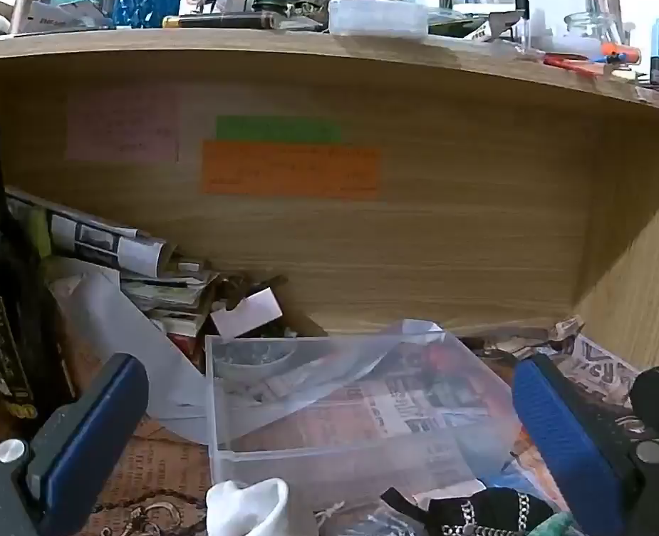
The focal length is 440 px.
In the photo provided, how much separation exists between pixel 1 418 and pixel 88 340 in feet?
0.413

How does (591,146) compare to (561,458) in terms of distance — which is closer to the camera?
(561,458)

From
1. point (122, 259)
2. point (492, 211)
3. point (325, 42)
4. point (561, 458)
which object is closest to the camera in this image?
point (561, 458)

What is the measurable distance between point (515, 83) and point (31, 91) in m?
0.526

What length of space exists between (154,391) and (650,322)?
0.549m

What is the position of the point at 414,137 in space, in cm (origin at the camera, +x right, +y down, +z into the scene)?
(9.9, -15.0, 48.7)

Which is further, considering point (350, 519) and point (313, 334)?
point (313, 334)

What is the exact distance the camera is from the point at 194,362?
42.6 centimetres

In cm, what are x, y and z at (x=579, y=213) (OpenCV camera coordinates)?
(35.0, -7.0, 53.8)

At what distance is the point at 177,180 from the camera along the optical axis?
0.474 meters

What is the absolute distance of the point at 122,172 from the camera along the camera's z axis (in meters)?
0.461

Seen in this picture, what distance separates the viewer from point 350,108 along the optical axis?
0.468 m

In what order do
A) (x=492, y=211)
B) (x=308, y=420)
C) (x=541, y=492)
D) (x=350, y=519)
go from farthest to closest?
(x=492, y=211) > (x=308, y=420) > (x=541, y=492) > (x=350, y=519)

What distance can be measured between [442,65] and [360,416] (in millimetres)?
328

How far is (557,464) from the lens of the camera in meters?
0.081

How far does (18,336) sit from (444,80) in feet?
1.331

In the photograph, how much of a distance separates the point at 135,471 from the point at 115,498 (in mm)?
38

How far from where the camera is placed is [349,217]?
51.0cm

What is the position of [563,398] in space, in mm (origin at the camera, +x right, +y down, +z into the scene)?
(52, 30, 85)

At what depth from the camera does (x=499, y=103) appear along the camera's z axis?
1.575 ft

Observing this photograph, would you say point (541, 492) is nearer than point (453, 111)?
Yes

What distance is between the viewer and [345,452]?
0.277 metres

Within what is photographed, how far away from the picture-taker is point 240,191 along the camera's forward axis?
487 mm
